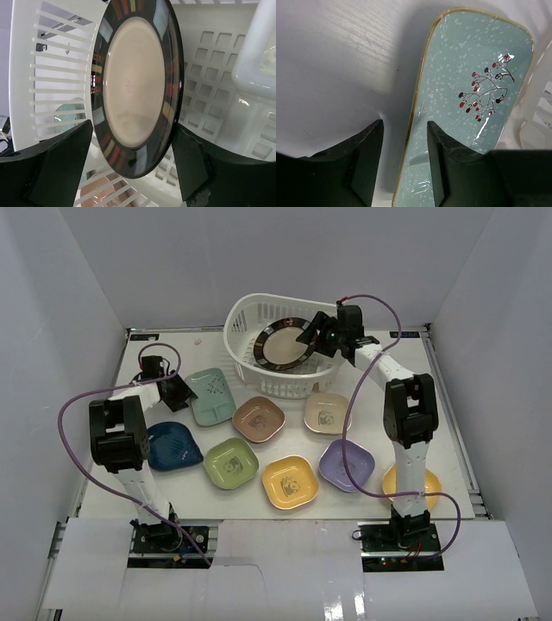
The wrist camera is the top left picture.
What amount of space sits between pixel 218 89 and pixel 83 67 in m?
0.270

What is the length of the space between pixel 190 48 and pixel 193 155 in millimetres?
176

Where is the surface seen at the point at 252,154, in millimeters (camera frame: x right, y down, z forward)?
(123, 52, 179)

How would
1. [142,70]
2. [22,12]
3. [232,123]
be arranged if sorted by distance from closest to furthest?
[142,70] < [232,123] < [22,12]

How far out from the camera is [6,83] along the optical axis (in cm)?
62.5

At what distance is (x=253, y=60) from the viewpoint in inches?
4.09

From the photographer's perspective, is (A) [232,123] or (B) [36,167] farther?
(A) [232,123]

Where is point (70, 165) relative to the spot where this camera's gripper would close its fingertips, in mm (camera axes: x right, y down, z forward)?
(-35, 20, -45)

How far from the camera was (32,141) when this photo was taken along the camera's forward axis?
10.92 inches

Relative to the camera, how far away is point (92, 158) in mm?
307

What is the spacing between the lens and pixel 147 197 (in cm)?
26.3

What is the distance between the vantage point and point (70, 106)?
35.2 cm

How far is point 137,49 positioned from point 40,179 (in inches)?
5.60

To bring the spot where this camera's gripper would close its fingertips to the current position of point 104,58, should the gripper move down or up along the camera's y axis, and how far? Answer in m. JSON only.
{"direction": "up", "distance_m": 0.080}

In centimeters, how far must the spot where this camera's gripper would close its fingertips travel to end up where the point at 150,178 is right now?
17.3

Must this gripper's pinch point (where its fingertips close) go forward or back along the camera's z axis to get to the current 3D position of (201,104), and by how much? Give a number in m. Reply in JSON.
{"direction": "forward", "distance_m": 0.068}

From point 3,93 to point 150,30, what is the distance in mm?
699

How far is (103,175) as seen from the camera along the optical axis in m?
0.286

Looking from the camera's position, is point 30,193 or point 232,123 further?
point 232,123

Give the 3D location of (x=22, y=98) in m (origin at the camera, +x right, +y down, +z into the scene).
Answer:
(-0.195, -0.013, 0.283)

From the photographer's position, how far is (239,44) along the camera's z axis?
0.621 ft

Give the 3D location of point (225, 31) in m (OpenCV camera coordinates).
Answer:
(0.104, -0.088, 0.198)

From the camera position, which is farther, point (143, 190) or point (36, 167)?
point (143, 190)

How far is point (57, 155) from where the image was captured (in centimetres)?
8.7

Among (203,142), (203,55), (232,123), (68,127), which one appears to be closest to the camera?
(203,142)

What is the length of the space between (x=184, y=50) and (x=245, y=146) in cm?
14.2

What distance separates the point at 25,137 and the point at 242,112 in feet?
1.035
